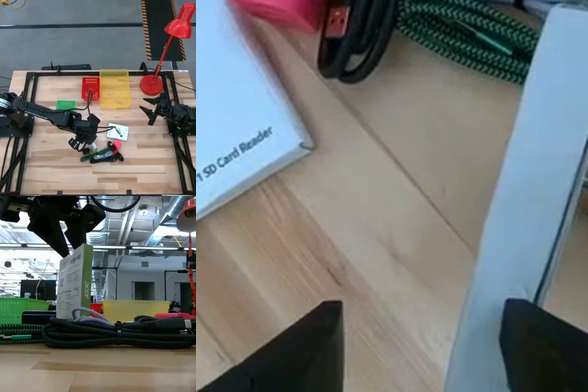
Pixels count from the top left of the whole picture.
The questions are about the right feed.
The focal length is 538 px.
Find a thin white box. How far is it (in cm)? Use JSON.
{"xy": [537, 210], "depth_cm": 11.5}
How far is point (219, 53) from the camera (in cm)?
23.5
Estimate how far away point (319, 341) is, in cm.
8.4
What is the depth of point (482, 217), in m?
0.224
